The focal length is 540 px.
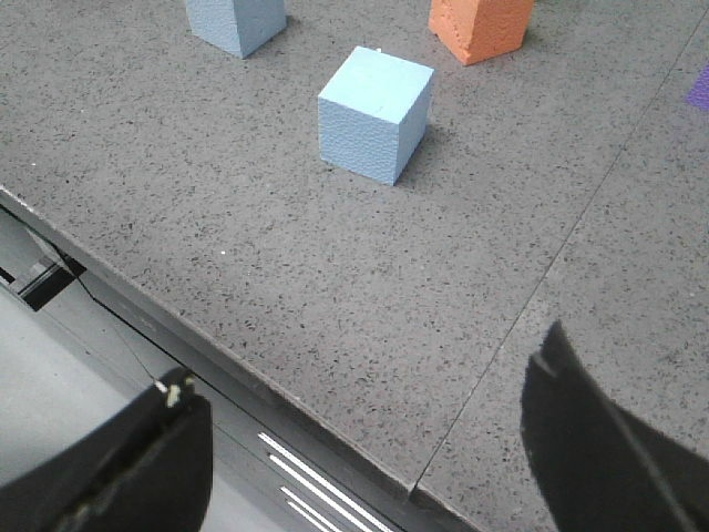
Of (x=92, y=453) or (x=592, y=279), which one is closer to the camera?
(x=92, y=453)

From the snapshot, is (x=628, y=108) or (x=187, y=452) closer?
(x=187, y=452)

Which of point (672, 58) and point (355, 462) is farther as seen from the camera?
point (672, 58)

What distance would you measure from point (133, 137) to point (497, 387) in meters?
0.314

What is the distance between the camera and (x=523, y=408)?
0.377 feet

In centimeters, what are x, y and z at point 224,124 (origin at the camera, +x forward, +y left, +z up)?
(42.6, 9.9, 10.0)

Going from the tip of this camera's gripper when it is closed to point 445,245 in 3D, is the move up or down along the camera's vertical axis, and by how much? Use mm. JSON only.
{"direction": "up", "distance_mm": 37}

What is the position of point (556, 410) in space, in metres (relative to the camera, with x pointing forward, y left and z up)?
(0.097, -0.036, -0.028)

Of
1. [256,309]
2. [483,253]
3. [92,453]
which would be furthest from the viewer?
[483,253]

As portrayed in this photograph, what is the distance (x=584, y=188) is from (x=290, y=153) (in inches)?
8.47

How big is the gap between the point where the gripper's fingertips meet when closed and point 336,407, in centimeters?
19.1

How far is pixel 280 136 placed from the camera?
41.9 cm

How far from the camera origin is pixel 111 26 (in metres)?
0.494

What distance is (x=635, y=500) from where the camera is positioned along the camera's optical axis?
0.237ft

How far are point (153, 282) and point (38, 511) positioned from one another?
0.291m

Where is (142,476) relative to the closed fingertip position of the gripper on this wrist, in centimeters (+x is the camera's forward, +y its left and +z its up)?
(-3.0, 3.6, -0.3)

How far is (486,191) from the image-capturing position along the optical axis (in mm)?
391

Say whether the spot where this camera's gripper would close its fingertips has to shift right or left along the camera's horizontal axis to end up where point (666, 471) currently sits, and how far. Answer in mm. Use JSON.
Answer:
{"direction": "right", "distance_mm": 38}

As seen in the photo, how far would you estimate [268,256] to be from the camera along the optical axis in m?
0.356

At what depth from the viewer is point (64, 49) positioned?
473 mm

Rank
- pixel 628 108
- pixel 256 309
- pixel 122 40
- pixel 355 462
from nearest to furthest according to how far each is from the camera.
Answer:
pixel 355 462 < pixel 256 309 < pixel 628 108 < pixel 122 40

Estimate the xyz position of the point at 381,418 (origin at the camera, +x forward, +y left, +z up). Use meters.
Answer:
(0.297, -0.017, -0.090)

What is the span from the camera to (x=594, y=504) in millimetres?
85

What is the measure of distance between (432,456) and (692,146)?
0.318m

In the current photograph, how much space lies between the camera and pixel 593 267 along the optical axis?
13.99 inches

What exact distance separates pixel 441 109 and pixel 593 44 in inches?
6.65

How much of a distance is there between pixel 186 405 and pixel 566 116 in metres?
0.414
